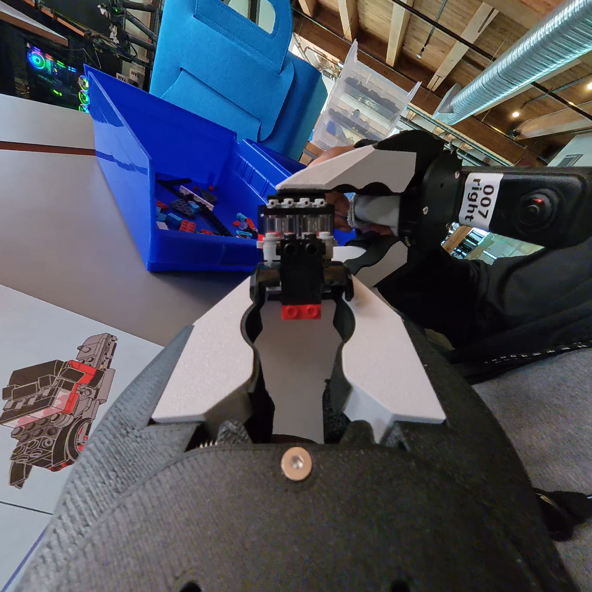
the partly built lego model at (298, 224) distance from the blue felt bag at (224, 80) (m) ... 0.551
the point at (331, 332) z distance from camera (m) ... 0.300
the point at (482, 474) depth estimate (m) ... 0.052
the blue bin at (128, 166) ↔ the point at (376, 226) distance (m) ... 0.228
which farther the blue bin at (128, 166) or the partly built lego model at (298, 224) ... blue bin
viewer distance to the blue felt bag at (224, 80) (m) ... 0.482
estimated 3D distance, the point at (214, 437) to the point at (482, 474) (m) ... 0.063
